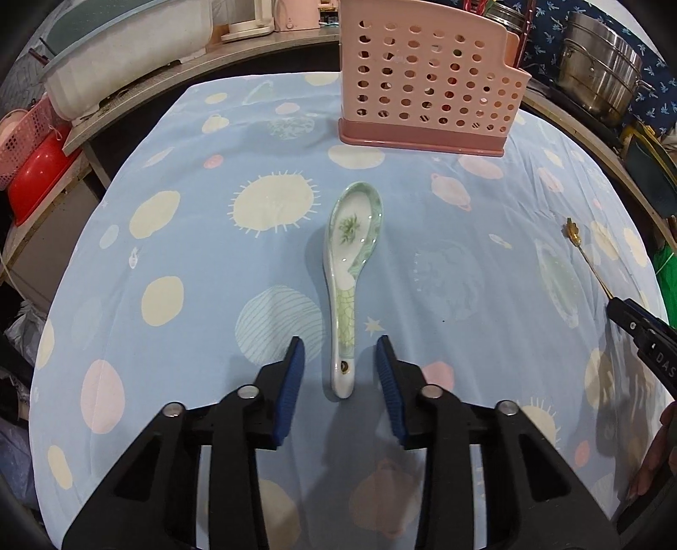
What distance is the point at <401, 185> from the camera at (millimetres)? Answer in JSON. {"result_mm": 188}
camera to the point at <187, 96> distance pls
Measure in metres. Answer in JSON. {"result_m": 0.291}
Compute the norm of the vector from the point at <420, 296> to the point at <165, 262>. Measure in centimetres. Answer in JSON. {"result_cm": 16.6}
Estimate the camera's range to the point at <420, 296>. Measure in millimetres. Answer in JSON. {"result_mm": 141}
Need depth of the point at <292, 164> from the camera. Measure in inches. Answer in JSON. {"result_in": 8.0}
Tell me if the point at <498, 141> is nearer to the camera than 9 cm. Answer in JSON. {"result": false}
